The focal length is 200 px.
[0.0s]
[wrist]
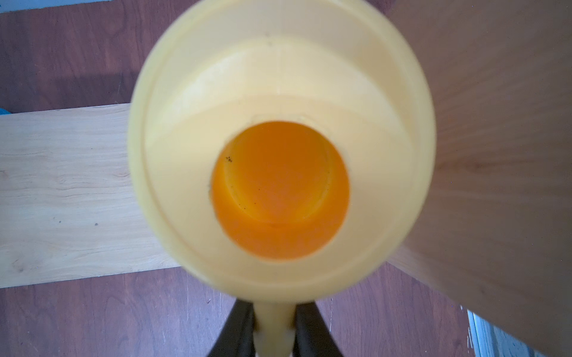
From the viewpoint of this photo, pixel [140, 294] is 0.26 meters away.
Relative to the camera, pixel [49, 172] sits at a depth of 0.19 meters.
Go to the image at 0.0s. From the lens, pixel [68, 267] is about 0.18 meters away.
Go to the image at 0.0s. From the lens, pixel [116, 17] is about 0.29 meters away.
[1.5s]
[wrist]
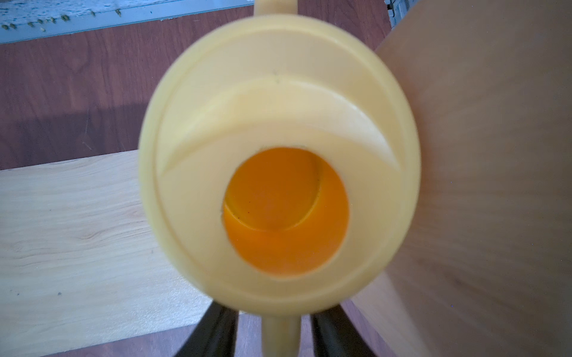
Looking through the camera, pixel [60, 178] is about 0.18 meters away.
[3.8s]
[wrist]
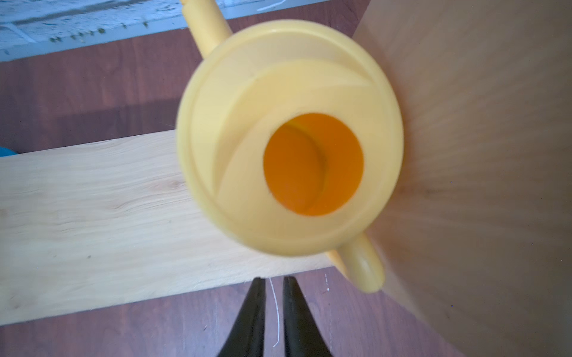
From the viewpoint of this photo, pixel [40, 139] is 0.29 meters away.
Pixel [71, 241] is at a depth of 0.19 meters.
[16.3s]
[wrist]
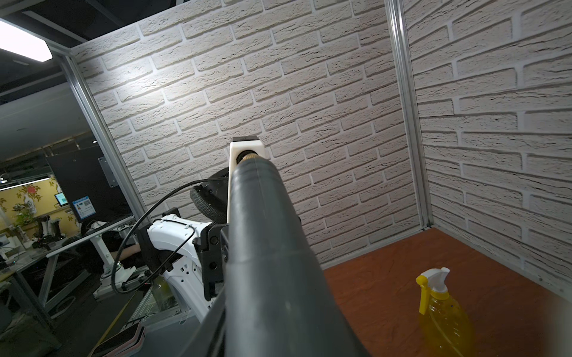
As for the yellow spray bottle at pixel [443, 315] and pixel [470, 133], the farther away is pixel [470, 133].
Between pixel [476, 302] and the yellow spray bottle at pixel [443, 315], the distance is 0.18 meters.
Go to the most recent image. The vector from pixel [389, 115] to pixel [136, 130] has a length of 0.90 meters.
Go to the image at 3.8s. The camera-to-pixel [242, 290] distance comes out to 0.26 meters.
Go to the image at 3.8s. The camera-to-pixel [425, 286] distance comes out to 0.09 meters.
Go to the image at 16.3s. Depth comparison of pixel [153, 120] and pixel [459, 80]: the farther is pixel [153, 120].
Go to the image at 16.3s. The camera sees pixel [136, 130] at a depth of 0.69 meters.
